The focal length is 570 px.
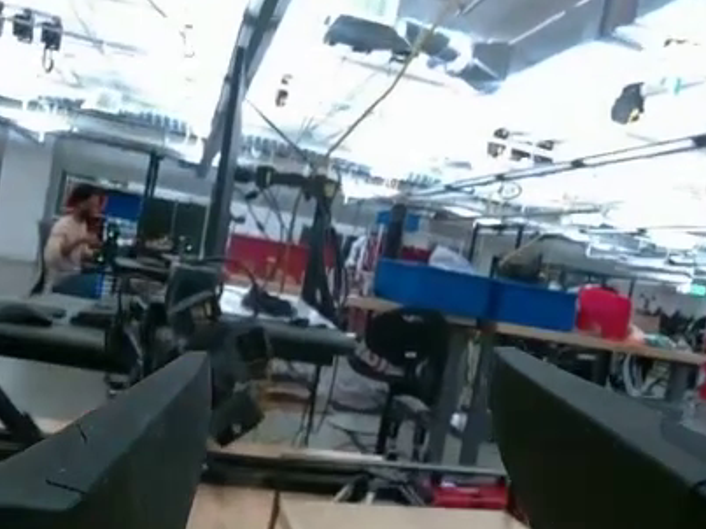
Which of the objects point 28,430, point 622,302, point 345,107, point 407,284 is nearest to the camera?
point 28,430

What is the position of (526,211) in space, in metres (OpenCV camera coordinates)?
(1.551, -0.481, 5.330)

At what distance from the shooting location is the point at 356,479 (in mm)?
853

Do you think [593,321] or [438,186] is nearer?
[593,321]

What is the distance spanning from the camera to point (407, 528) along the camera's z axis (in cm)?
41.5

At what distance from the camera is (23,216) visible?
449.5 centimetres

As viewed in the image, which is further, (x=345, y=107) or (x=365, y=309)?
(x=345, y=107)

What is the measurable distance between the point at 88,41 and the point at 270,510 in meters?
4.815

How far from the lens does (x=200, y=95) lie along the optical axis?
4826 millimetres

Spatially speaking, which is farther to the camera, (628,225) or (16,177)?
(628,225)

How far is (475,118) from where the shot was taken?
5.026 m

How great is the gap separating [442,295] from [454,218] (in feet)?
7.985

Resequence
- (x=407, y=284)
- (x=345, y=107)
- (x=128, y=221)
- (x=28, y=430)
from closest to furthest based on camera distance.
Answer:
(x=28, y=430), (x=407, y=284), (x=128, y=221), (x=345, y=107)

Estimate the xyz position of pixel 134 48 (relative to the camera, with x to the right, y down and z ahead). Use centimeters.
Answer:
(-182.2, -179.9, 461.6)

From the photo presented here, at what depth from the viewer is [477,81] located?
15.657 ft

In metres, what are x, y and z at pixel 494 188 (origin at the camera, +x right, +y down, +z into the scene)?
(1.247, -0.676, 5.230)

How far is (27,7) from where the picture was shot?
4.373 meters

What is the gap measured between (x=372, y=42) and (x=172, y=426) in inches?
177.89

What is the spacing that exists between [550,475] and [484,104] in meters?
5.234

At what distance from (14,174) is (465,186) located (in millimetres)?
3808

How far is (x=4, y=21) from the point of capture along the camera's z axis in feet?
14.379

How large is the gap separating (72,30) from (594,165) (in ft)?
14.975

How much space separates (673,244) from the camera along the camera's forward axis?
5.392m
